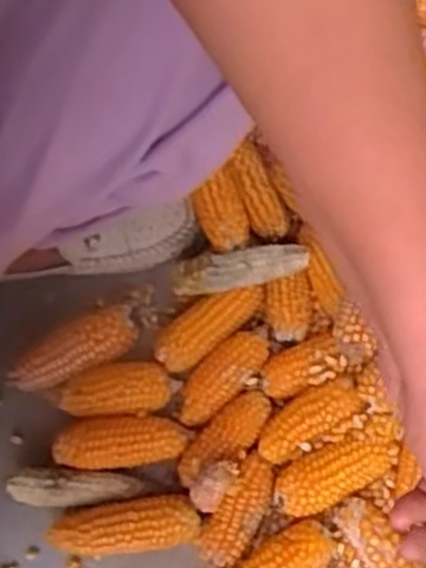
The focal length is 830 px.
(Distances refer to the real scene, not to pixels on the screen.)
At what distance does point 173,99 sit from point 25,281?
1.168ft

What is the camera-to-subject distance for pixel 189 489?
1.944ft

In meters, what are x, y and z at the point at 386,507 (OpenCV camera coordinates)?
(0.124, 0.160, 0.580)

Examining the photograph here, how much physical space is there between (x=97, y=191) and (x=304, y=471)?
0.27 metres

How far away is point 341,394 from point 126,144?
0.914ft

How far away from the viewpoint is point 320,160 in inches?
11.21

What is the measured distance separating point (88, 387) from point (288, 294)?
16.5 cm

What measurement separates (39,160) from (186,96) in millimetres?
77

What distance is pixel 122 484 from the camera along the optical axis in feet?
2.03

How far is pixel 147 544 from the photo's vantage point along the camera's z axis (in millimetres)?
591

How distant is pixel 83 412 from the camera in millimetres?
630

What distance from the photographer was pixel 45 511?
63.9cm

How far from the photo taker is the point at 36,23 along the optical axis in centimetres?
36.9

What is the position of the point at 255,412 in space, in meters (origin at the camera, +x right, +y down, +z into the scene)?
(0.032, 0.095, 0.613)

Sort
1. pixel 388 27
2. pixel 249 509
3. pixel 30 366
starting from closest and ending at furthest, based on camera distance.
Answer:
1. pixel 388 27
2. pixel 249 509
3. pixel 30 366

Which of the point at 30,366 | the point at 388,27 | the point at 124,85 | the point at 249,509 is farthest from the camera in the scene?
the point at 30,366

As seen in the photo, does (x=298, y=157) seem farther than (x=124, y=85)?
No

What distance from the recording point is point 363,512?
56.8 centimetres

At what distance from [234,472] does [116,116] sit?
28.8 centimetres

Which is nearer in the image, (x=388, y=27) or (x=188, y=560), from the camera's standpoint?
(x=388, y=27)

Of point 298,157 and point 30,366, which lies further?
point 30,366

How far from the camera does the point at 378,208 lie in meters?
0.28

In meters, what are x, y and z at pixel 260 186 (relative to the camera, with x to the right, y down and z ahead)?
(0.039, -0.076, 0.660)
